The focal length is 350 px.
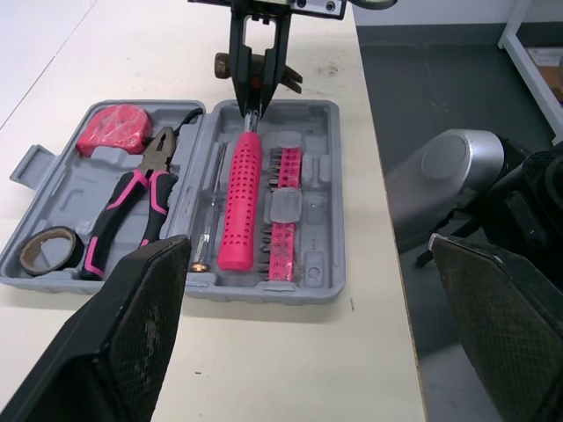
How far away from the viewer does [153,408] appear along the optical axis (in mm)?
71

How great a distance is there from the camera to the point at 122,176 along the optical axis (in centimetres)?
29.2

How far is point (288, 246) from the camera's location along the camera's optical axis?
24.4cm

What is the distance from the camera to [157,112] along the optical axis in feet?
1.120

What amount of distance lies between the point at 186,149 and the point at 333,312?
7.30 inches

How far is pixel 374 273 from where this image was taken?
0.244 m

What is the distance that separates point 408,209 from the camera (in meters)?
0.422

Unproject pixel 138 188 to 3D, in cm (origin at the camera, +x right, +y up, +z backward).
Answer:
(-11.8, 1.9, -28.4)

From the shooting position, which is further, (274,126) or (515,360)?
(274,126)

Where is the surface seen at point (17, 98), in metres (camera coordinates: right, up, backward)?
(-0.305, 0.131, -0.395)

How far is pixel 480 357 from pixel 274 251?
0.173 m

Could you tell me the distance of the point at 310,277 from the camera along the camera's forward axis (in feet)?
0.780

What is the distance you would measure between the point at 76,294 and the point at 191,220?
0.097 metres

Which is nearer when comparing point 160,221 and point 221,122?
point 160,221

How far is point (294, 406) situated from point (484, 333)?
154mm

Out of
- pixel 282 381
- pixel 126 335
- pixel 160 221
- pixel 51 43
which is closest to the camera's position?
pixel 126 335

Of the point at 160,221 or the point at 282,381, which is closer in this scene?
the point at 282,381

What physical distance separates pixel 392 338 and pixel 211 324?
0.117 metres

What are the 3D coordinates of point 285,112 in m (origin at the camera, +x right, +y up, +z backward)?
(0.004, 0.094, -0.330)

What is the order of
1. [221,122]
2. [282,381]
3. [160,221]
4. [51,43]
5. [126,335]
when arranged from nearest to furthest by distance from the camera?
[126,335] → [282,381] → [160,221] → [221,122] → [51,43]

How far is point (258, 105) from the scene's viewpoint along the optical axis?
280 millimetres

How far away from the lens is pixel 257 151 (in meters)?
0.269

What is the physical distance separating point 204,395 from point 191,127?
0.224 m
